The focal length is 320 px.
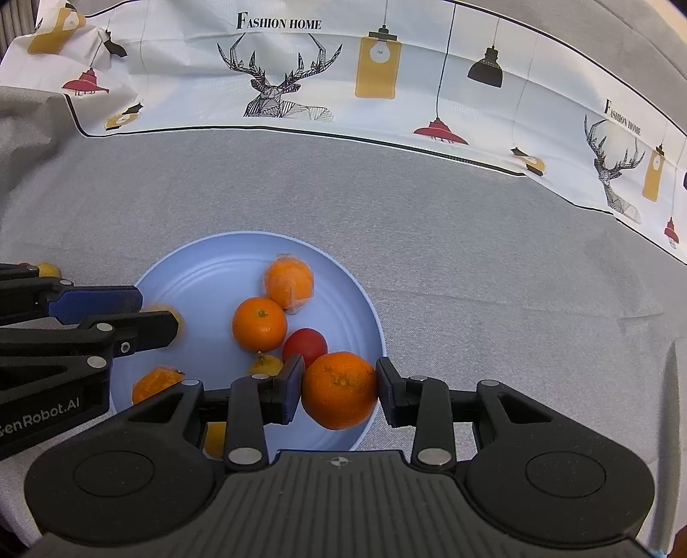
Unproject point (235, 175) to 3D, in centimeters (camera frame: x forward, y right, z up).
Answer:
(32.3, -11.5, 12.3)

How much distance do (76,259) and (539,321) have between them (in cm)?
47.0

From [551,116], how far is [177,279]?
1.954 feet

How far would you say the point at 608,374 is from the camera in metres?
0.24

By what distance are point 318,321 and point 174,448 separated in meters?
0.19

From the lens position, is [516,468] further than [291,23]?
No

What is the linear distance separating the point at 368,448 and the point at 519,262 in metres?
0.24

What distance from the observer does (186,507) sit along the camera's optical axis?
0.131ft

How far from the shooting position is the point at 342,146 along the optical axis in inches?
14.47

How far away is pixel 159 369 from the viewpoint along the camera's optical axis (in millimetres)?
186

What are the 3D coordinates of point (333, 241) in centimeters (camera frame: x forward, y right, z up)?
(29.0, -0.7, 4.2)

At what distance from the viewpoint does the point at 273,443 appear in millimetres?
195

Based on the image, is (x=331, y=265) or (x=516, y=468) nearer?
(x=516, y=468)

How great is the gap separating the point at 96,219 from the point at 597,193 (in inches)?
29.78

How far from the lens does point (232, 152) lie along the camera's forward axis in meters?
0.34

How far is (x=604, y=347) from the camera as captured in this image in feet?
0.86

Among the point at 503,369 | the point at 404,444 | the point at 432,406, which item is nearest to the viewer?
the point at 432,406

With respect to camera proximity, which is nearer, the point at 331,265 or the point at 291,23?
the point at 331,265

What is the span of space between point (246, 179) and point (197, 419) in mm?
296

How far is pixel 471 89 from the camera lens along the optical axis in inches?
16.12

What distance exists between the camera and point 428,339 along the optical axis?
9.92 inches

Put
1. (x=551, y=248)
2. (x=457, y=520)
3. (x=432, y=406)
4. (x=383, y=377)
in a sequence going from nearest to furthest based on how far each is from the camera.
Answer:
(x=457, y=520), (x=432, y=406), (x=383, y=377), (x=551, y=248)

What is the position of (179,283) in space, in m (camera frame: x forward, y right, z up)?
(0.241, -0.133, 0.003)
